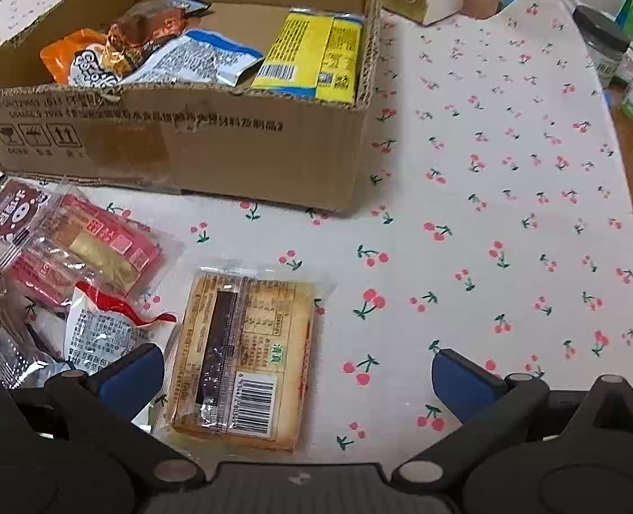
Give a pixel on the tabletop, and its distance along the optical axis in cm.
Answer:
(481,206), 25.3 cm

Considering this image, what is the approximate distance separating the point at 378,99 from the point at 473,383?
24.5 cm

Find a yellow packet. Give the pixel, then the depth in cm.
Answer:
[314,55], 26.7 cm

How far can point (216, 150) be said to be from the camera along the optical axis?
0.653 ft

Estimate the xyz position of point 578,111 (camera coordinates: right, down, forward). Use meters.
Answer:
(0.243, -0.133, 0.313)

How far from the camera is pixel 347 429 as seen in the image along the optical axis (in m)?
0.178

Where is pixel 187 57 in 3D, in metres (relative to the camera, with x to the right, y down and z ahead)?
(-0.089, -0.140, 0.259)

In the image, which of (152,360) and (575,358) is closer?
(152,360)

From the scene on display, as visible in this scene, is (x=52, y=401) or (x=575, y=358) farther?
(x=575, y=358)

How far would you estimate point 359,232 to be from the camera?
234mm

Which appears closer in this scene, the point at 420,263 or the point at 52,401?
the point at 52,401

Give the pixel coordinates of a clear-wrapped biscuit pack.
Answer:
[247,357]

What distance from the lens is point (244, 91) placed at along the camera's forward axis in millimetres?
167

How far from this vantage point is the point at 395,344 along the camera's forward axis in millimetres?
202

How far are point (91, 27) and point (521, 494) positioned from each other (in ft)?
1.355

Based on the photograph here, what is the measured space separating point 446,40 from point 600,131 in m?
0.175

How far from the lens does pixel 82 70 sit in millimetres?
239

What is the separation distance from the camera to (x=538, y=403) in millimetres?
78

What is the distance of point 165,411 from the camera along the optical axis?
174 mm

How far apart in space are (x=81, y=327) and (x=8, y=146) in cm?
14.3
